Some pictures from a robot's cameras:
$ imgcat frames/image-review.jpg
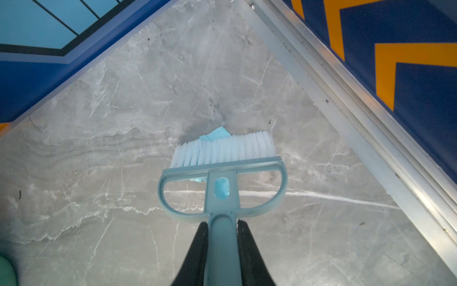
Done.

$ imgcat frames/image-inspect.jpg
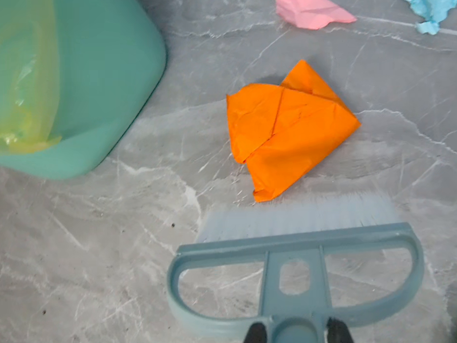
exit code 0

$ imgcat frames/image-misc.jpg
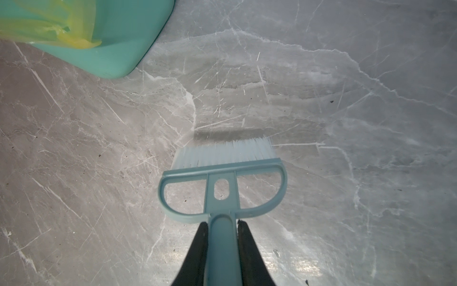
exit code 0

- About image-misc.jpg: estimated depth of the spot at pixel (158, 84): 239 mm
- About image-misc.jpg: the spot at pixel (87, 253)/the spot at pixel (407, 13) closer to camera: the spot at pixel (407, 13)
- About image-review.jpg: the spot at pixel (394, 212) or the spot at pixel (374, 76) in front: the spot at pixel (394, 212)
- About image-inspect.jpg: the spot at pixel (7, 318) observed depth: 348 mm
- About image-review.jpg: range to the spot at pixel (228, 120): 184 mm
